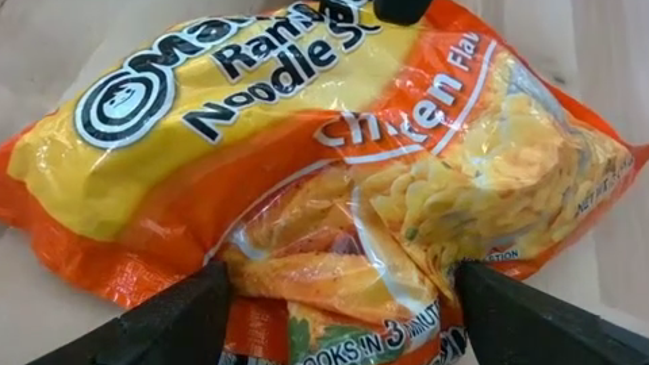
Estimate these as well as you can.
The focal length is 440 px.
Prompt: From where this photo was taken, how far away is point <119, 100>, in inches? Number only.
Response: 3

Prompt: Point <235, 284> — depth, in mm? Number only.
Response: 94

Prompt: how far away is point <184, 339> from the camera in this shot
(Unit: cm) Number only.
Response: 8

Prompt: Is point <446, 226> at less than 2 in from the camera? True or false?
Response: false

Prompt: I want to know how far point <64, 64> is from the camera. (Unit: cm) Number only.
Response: 12

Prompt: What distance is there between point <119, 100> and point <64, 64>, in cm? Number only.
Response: 5

